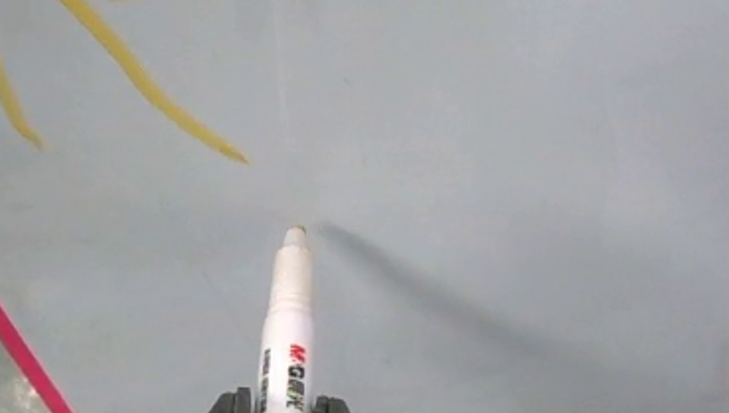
point (613, 149) distance to camera: 19 centimetres
range the slim white marker pen near (289, 332) to point (139, 38): 6 centimetres
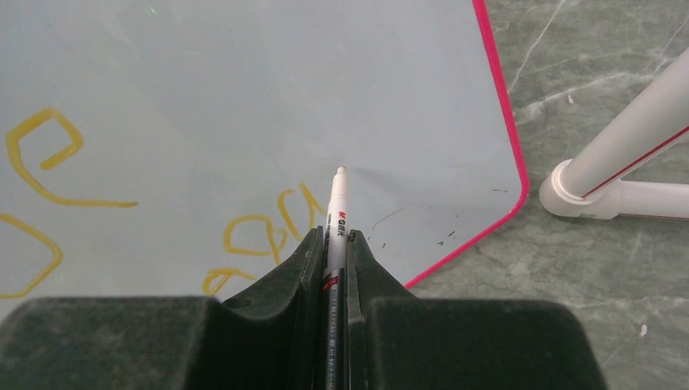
point (346, 204) distance to camera: 16 centimetres
range the board near (325, 82) to the slim white marker near (336, 202): 6 centimetres
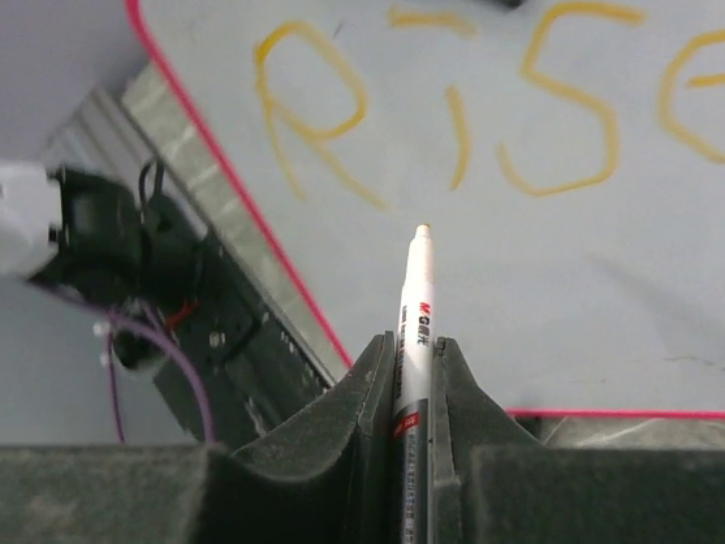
point (358, 400) distance to camera: 10 centimetres
range point (365, 69) to the pen near (415, 292): 12 centimetres
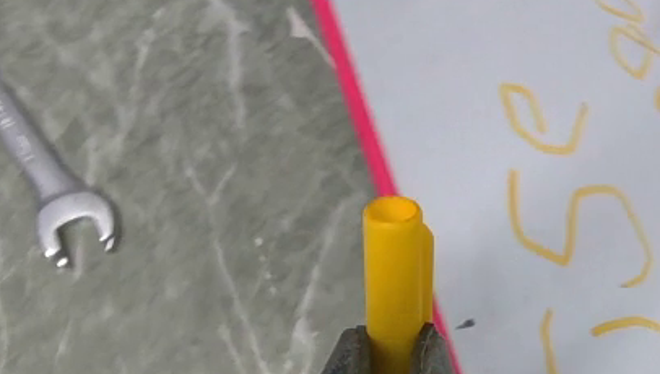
point (39, 225) distance to camera: 42 centimetres
range the yellow marker cap near (399, 264) to point (337, 330): 29 centimetres
